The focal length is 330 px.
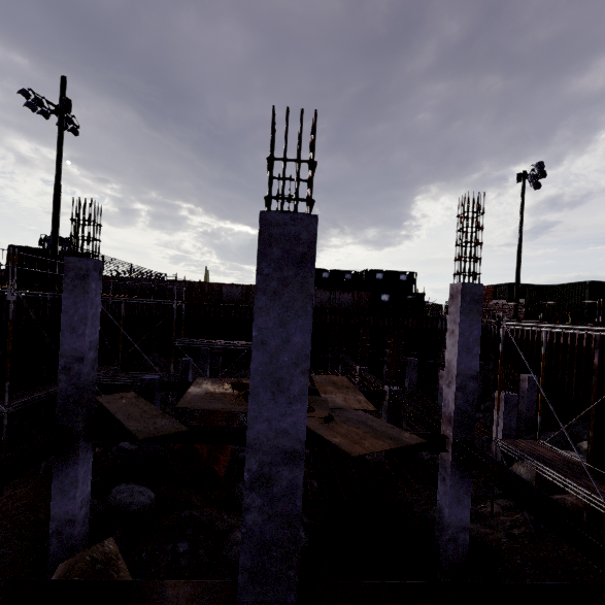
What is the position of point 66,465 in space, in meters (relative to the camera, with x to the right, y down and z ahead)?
(-5.78, 3.99, 7.87)

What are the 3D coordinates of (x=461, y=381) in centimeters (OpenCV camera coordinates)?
(417, 209, 867)

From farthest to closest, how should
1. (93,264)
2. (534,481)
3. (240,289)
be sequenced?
1. (240,289)
2. (534,481)
3. (93,264)

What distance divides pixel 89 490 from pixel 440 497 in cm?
941

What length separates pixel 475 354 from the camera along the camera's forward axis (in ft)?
28.6

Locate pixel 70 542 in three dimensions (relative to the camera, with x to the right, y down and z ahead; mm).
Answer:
(-5692, 5893, 7838)

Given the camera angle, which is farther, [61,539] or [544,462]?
[544,462]

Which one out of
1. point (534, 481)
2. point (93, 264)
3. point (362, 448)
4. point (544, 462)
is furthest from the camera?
point (534, 481)

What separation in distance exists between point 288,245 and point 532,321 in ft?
83.4

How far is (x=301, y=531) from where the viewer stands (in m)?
10.5

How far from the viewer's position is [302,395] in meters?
3.36

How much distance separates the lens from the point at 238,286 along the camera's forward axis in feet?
115

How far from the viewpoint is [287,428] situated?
3343 mm

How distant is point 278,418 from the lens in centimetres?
334

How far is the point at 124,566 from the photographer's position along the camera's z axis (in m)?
5.93

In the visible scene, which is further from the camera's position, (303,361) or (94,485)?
(94,485)

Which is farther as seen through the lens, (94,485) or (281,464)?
(94,485)

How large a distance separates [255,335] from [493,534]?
36.3 feet

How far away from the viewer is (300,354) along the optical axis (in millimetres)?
3370

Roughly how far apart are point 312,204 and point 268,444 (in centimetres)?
254

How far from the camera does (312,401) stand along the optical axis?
11.2 meters

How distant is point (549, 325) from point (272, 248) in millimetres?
9358

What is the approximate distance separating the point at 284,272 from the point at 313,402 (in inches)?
338
